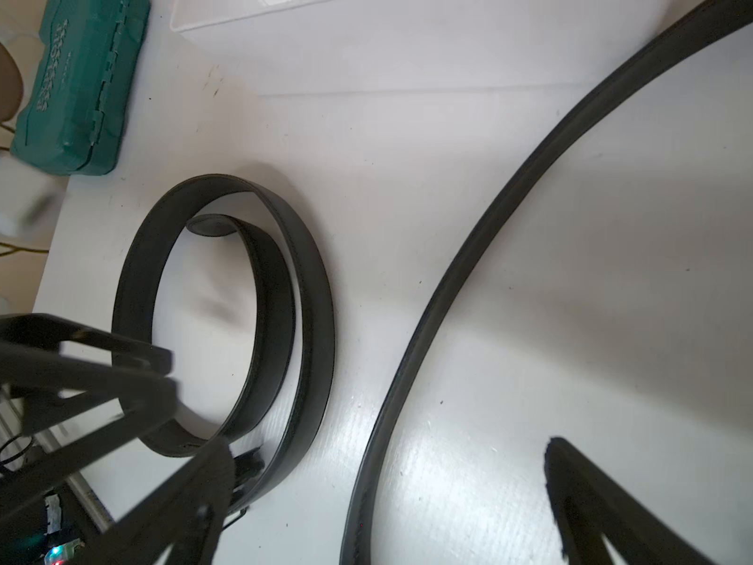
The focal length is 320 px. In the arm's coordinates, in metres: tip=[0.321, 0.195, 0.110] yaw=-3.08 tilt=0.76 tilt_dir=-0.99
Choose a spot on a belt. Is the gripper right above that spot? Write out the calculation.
Belt: at (675, 48)
Spot straight below the gripper: (458, 401)
Error right in the image ≈ 0.113 m
Error up in the image ≈ 0.161 m
Image right, in the arm's axes = (cos(yaw), sin(yaw)) = (cos(-3.08), sin(-3.08)) = (-0.998, -0.062)
Image up, in the arm's axes = (-sin(yaw), cos(yaw)) = (0.062, -0.998)
Move = error right × image right + error up × image up = 0.113 × (-0.998, -0.062) + 0.161 × (0.062, -0.998) = (-0.103, -0.168) m
Target = tip + move = (0.321, 0.195) + (-0.103, -0.168) = (0.218, 0.027) m
Distance to move = √((-0.103)² + (-0.168)²) = 0.197 m
Lined up (within 0.02 m)? 0.197 ≥ 0.02, so no
